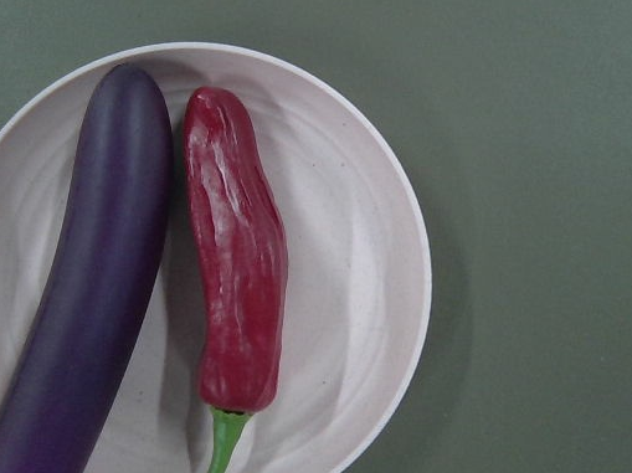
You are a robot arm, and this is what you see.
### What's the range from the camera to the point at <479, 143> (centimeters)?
The camera sees the point at <479, 143> at a depth of 26.1 centimeters.

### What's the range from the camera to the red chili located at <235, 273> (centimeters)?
The camera sees the red chili located at <235, 273> at a depth of 22.5 centimeters.

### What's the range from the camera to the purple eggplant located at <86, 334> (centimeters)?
The camera sees the purple eggplant located at <86, 334> at a depth of 21.4 centimeters.

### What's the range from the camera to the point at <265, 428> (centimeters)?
The camera sees the point at <265, 428> at a depth of 25.3 centimeters.

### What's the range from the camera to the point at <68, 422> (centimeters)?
The camera sees the point at <68, 422> at a depth of 20.9 centimeters.

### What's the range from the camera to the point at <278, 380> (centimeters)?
The camera sees the point at <278, 380> at a depth of 25.5 centimeters.

